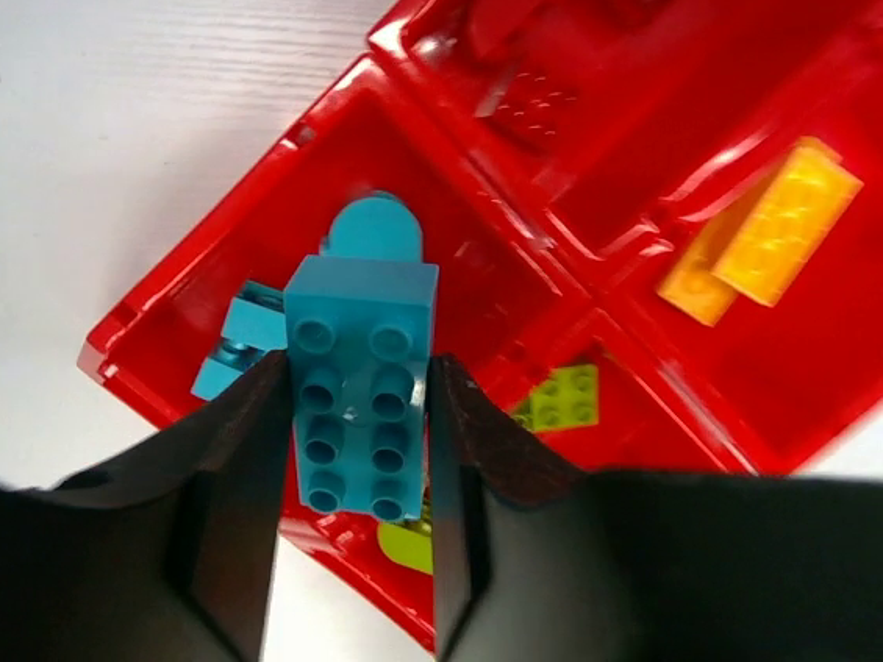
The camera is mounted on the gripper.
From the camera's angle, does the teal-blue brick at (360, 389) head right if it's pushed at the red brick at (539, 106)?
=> Yes.
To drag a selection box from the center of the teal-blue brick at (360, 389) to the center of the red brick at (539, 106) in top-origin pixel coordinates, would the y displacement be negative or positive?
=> Negative.
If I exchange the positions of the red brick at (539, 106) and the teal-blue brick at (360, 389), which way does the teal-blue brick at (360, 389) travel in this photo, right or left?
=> Right.
